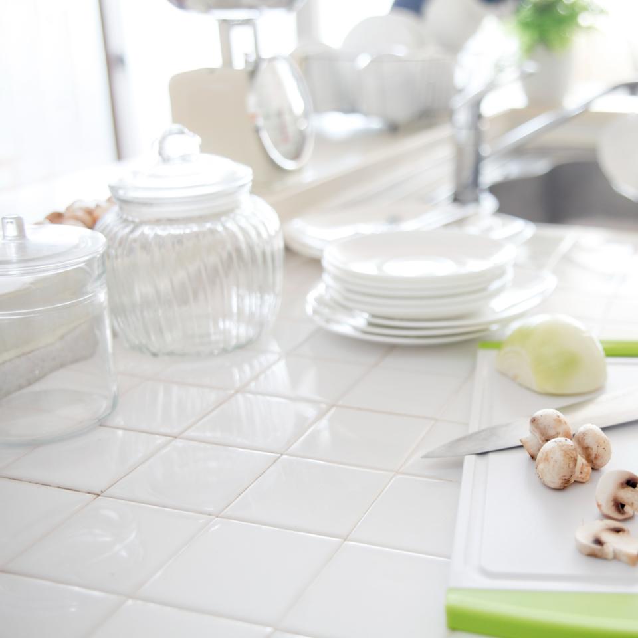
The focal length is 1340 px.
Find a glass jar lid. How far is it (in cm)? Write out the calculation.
Location: (182, 173)
Edge pixels: (109, 185), (247, 167)
Size in the image = √((247 − 109)² + (185 − 167)²) = 139 px
Actual size ≈ 13.3 cm
Depth = focal length × actual size ÷ size in the image = 1340 × 13.3 ÷ 139 = 128.2 cm
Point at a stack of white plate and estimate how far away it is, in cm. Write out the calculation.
Location: (422, 287)
Edge pixels: (308, 295), (553, 283)
Size in the image = √((553 − 308)² + (295 − 283)²) = 245 px
Actual size ≈ 24.3 cm
Depth = focal length × actual size ÷ size in the image = 1340 × 24.3 ÷ 245 = 132.9 cm
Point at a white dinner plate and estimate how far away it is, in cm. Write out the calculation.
Location: (492, 314)
Edge pixels: (307, 308), (550, 292)
Size in the image = √((550 − 307)² + (308 − 292)²) = 244 px
Actual size ≈ 24.6 cm
Depth = focal length × actual size ÷ size in the image = 1340 × 24.6 ÷ 244 = 135.1 cm
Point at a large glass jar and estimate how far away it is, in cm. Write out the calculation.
Location: (191, 252)
Edge pixels: (177, 125), (201, 352)
Size in the image = √((201 − 177)² + (352 − 125)²) = 228 px
Actual size ≈ 22.1 cm
Depth = focal length × actual size ÷ size in the image = 1340 × 22.1 ÷ 228 = 129.9 cm
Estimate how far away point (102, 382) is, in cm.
118.7
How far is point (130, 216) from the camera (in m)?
1.290
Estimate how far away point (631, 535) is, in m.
0.971
